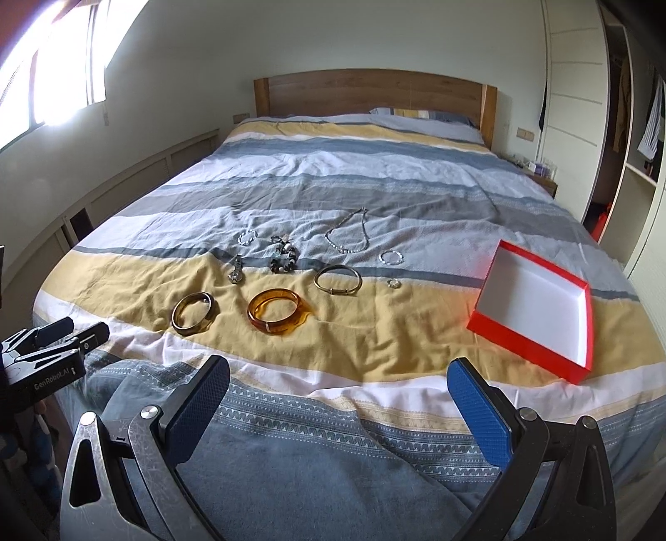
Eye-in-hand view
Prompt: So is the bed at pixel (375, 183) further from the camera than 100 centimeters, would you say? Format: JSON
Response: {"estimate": false}

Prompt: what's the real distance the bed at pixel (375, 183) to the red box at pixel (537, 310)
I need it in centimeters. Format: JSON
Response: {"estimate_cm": 53.7}

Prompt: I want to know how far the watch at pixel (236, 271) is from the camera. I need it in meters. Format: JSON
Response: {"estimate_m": 0.404}

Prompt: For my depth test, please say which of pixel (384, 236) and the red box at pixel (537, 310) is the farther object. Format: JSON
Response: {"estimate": "pixel (384, 236)"}

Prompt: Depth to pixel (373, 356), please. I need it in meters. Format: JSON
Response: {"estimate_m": 0.284}

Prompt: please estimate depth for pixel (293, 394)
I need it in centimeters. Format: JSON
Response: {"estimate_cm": 24.2}

